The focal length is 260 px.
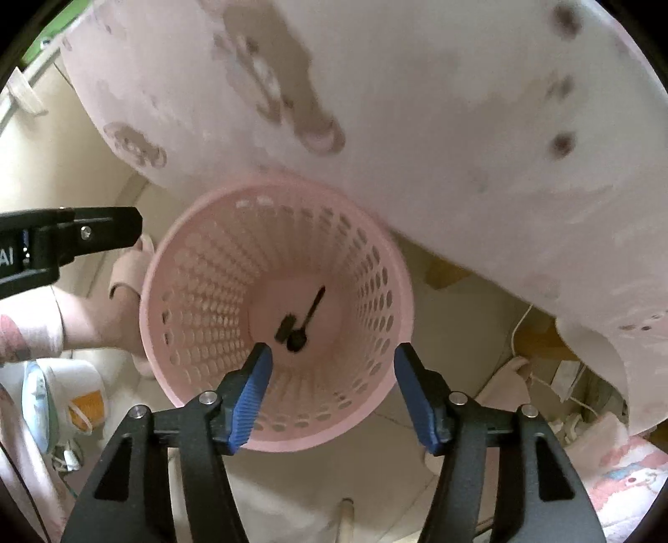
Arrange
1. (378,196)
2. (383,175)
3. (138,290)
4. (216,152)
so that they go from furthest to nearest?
(138,290) > (216,152) > (378,196) > (383,175)

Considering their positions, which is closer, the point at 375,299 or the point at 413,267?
the point at 375,299

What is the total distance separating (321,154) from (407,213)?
0.174 ft

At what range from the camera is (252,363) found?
9.7 cm

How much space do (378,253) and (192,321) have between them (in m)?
0.218

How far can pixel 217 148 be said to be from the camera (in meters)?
0.197

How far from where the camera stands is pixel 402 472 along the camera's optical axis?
1.192 feet

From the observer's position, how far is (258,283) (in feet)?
1.331

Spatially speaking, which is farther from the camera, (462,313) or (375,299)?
(462,313)

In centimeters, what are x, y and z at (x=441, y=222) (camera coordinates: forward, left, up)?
(11.3, -5.2, 2.8)

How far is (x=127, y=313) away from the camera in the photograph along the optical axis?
31.5 centimetres

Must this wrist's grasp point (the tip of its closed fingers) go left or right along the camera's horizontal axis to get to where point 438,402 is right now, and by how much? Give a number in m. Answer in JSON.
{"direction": "right", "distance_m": 0.033}

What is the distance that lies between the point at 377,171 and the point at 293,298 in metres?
0.330

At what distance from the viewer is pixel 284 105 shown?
0.281 ft

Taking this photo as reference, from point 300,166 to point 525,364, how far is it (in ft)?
1.673

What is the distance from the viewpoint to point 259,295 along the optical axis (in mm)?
411

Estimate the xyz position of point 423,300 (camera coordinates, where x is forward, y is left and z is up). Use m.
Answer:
(0.411, -0.150, -0.032)

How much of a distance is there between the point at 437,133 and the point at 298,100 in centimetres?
5.3

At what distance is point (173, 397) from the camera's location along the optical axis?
0.177 metres

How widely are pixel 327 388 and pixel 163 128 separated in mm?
335

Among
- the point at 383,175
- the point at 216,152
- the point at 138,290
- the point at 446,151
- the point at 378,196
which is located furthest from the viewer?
the point at 138,290

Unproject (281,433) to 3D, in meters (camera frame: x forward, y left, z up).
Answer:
(0.190, 0.045, -0.131)

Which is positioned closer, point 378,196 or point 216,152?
point 378,196

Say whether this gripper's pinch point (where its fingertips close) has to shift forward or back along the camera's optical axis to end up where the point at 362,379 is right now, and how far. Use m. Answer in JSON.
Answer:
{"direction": "forward", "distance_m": 0.103}

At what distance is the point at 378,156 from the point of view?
0.092m

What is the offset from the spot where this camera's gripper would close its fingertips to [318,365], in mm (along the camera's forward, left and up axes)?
(251, 25, -92)

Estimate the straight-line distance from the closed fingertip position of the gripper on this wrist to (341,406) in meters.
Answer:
0.110
